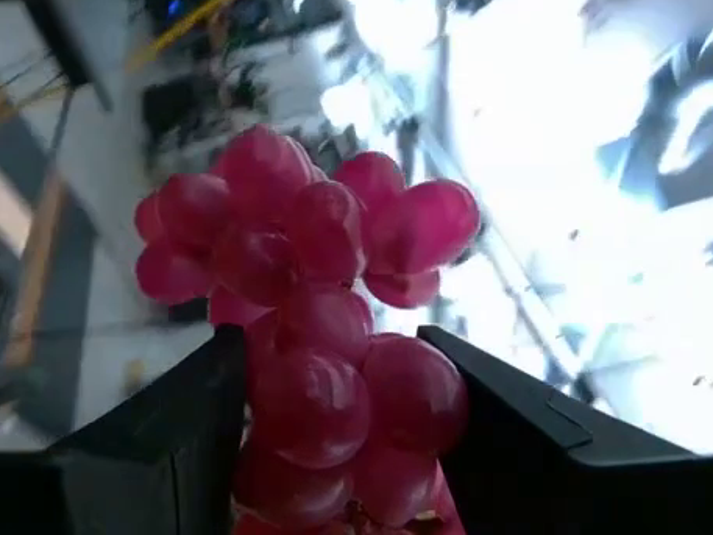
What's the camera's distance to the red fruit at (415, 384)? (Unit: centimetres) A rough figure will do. Seen from the camera, the red fruit at (415, 384) lies at a depth of 8 centimetres.
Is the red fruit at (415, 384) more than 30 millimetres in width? no
